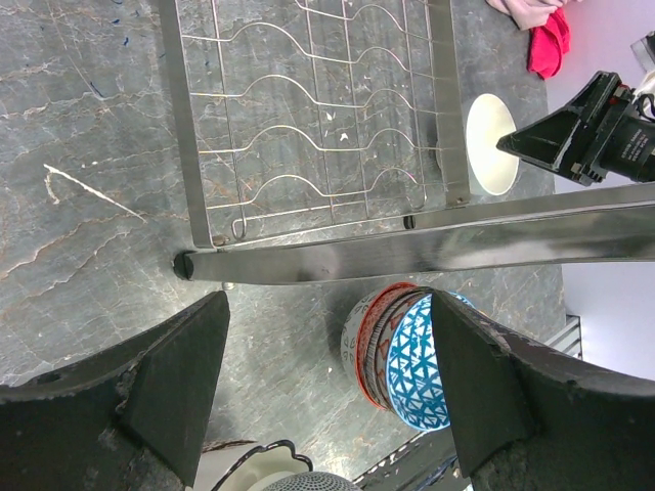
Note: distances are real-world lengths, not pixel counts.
Distance (the spot at pixel x=616, y=310, the spot at pixel x=45, y=98):
88.1 cm
camera-to-spot at pixel x=594, y=326 distance:
76.6 cm
3D distance between the spot at pixel x=386, y=75 and the spot at pixel x=313, y=145:
13.9 cm
the spot at pixel x=27, y=179 range from camera:
24.2 cm
the spot at pixel x=616, y=310 distance to camera:
73.1 cm
farther object (the spot at pixel x=386, y=75 | the spot at pixel x=45, y=98):
the spot at pixel x=386, y=75
the spot at pixel x=306, y=238 distance from lens:
37.3 cm
viewer distance to the spot at pixel x=313, y=145:
38.0 cm
